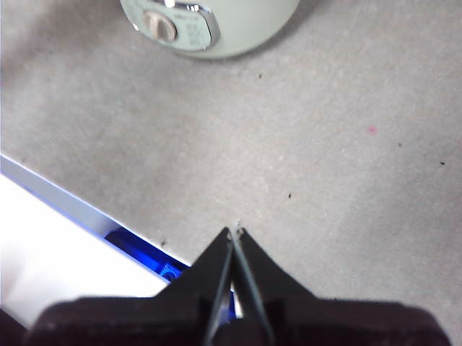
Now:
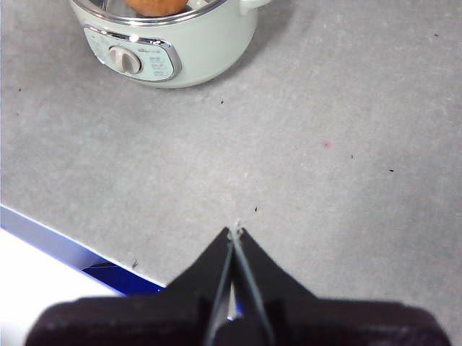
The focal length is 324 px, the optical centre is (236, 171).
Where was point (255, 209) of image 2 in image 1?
[289, 195]
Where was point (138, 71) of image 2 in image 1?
[173, 39]
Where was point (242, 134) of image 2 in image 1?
[280, 113]
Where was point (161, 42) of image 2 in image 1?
[199, 8]
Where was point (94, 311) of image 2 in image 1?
on the gripper
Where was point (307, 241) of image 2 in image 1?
[343, 234]
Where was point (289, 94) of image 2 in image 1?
[335, 71]
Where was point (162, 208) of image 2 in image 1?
[192, 187]
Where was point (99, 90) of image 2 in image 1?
[132, 57]
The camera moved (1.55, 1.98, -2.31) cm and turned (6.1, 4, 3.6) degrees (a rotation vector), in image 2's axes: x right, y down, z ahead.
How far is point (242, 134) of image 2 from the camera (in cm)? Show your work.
Match in image 1: (280, 113)
Lens distortion: small
Corrected for the turn = (280, 113) rotated by (-6.1, -4, -3.6) degrees = (254, 146)
Shift in x = 254 - 242 = 12 px
Pixels from centre = 254 - 236 = 18 px
Depth = (focal length * move right - pixels from centre * move ahead) / shift = (324 * 1.55 - 18 * (-2.31)) / 12 = (502.2 - (-41.58)) / 12 = 543.78 / 12 = 45.3 cm
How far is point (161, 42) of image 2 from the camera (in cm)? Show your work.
Match in image 1: (199, 8)
Lens distortion: small
Corrected for the turn = (199, 8) rotated by (-6.1, -4, -3.6) degrees = (169, 51)
Shift in y = 51 - 42 = 9 px, too small to triangulate
Depth ~ 37.0 cm
